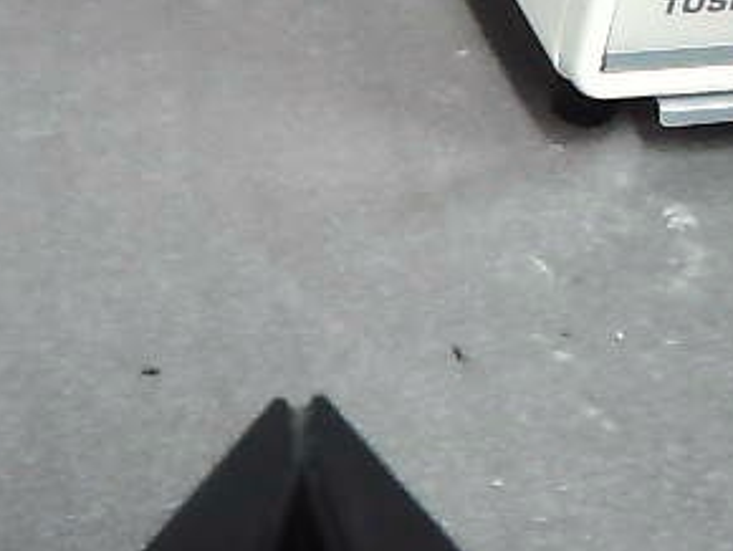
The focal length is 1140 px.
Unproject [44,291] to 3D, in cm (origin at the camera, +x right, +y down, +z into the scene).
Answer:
(-8.1, 0.4, 28.7)

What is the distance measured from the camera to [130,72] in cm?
35.9

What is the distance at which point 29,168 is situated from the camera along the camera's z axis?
321 mm

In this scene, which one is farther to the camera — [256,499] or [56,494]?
[56,494]

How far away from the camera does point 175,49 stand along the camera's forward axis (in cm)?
37.0

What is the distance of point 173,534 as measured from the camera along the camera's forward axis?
3.72 inches

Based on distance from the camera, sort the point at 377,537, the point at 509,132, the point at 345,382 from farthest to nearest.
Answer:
1. the point at 509,132
2. the point at 345,382
3. the point at 377,537

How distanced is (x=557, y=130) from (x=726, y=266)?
0.222 ft

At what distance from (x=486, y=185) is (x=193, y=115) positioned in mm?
91

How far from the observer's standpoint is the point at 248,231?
309 mm

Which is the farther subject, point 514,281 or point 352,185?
point 352,185

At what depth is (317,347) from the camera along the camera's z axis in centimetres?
28.0

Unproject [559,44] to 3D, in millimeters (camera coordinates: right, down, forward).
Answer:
(54, -64, 318)

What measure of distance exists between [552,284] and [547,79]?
94mm

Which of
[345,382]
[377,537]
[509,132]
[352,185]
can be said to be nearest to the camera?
[377,537]

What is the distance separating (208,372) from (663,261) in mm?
125

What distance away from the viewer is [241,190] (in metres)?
0.321

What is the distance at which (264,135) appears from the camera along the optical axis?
34.0cm

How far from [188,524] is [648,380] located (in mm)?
202

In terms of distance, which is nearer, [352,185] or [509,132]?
[352,185]

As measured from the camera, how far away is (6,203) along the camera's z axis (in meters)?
0.310

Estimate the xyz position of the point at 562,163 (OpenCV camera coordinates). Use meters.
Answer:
(0.057, -0.033, 0.339)

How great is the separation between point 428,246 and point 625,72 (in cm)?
7.3
